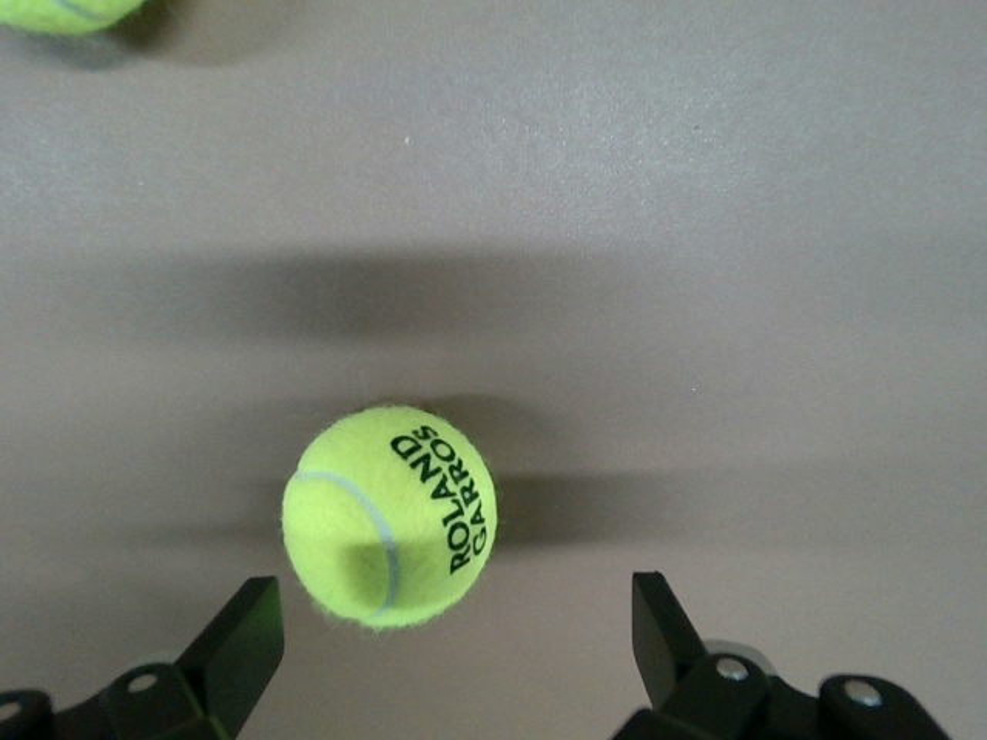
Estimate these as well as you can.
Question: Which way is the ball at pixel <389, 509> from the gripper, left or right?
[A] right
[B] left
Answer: B

